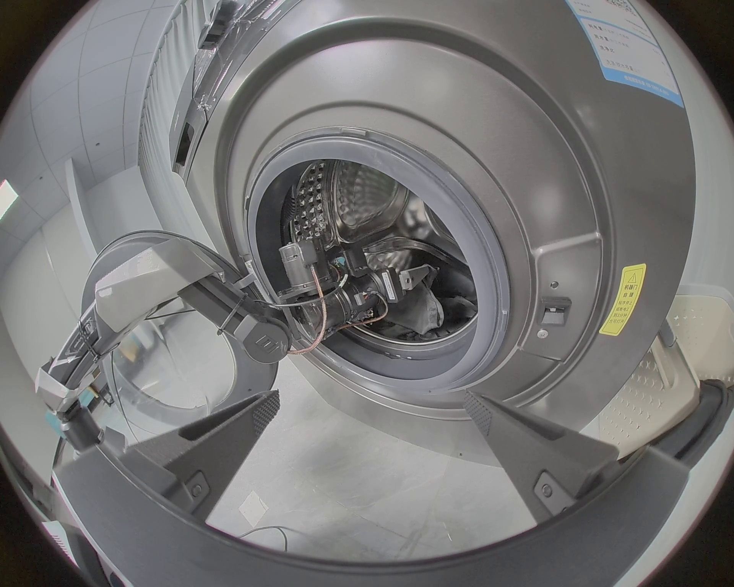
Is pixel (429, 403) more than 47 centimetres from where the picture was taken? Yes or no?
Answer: No.
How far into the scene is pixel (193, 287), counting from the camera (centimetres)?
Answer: Depth: 17.3 centimetres.
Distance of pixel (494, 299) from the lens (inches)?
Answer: Its depth is about 4.9 inches.
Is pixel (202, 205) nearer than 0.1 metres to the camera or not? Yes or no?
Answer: No.
